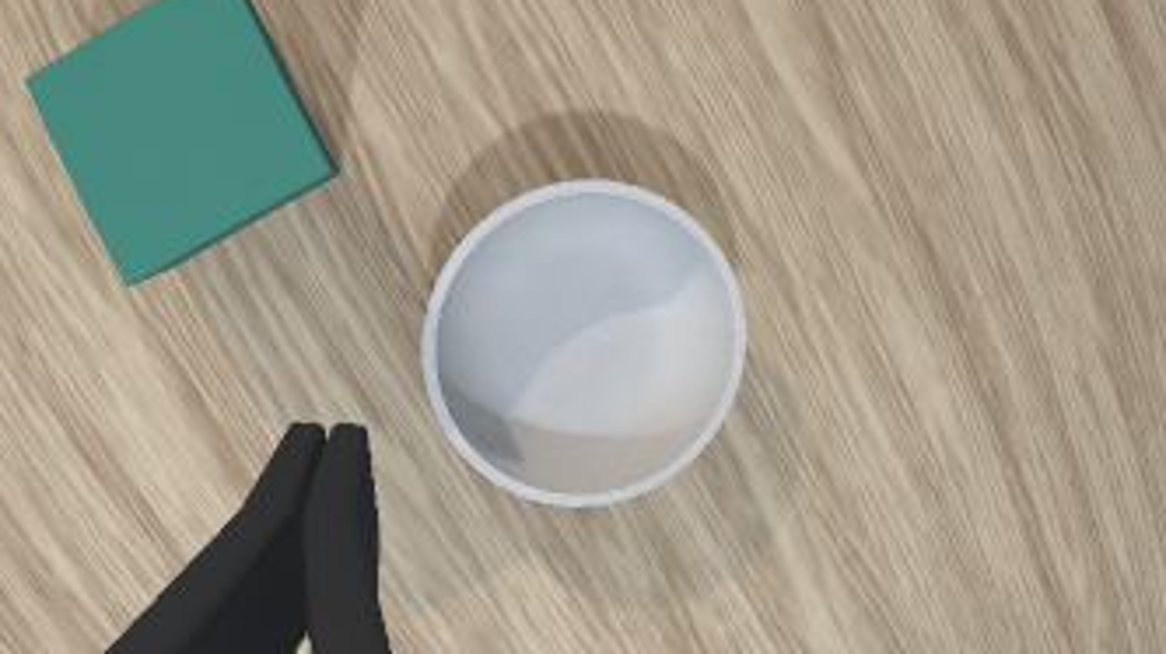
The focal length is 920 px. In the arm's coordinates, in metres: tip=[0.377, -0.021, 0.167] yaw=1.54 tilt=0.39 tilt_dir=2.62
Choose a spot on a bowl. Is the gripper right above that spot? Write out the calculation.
Bowl: at (583, 344)
Going straight down, the gripper lands at: (352, 337)
Offset right in the picture ≈ 0.058 m
Offset up in the picture ≈ -0.002 m
Picture right, in the arm's axes = (cos(yaw), sin(yaw)) = (cos(1.54), sin(1.54)) = (0.031, 1.000)
Picture up, in the arm's axes = (-sin(yaw), cos(yaw)) = (-1.000, 0.031)
Move = offset right × picture right + offset up × picture up = 0.058 × (0.031, 1.000) + (-0.002) × (-1.000, 0.031) = (0.004, 0.058) m
New position = tip + move = (0.377, -0.021) + (0.004, 0.058) = (0.381, 0.037) m
Length of the move = √(0.004² + 0.058²) = 0.058 m
Lined up (within 0.02 m)? 0.058 ≥ 0.02, so no
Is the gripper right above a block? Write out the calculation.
Block: at (180, 127)
Going straight down, the gripper lands at: (352, 337)
Offset right in the picture ≈ -0.033 m
Offset up in the picture ≈ 0.050 m
Picture right, in the arm's axes = (cos(yaw), sin(yaw)) = (cos(1.54), sin(1.54)) = (0.031, 1.000)
Picture up, in the arm's axes = (-sin(yaw), cos(yaw)) = (-1.000, 0.031)
Move = offset right × picture right + offset up × picture up = -0.033 × (0.031, 1.000) + 0.050 × (-1.000, 0.031) = (-0.051, -0.031) m
New position = tip + move = (0.377, -0.021) + (-0.051, -0.031) = (0.326, -0.052) m
Length of the move = √((-0.051)² + (-0.031)²) = 0.060 m
Lined up (within 0.02 m)? 0.060 ≥ 0.02, so no
